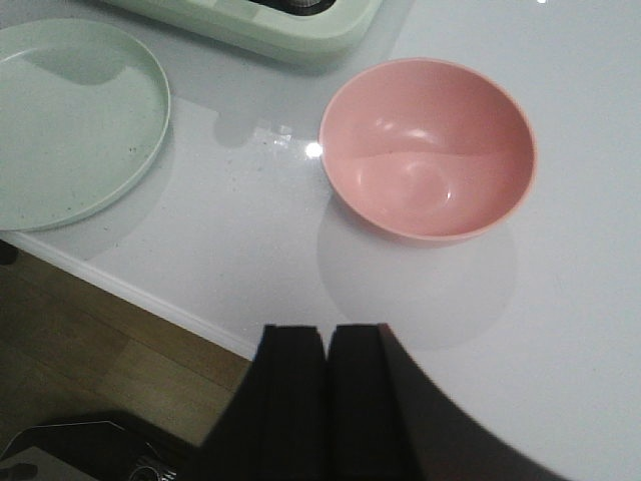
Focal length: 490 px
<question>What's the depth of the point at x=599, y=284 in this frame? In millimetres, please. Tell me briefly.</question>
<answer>The point at x=599, y=284 has a depth from the camera of 331 millimetres.</answer>
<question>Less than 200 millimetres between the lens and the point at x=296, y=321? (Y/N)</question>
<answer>N</answer>
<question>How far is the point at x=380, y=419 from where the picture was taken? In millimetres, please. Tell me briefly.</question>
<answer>The camera is separated from the point at x=380, y=419 by 82 millimetres.</answer>
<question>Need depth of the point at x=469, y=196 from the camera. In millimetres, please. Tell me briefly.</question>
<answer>The point at x=469, y=196 is at a depth of 346 millimetres.</answer>
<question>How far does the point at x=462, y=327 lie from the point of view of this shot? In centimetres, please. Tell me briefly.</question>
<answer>In camera coordinates, the point at x=462, y=327 has a depth of 31.8 centimetres.</answer>
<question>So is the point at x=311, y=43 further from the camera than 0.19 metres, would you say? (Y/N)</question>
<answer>Y</answer>
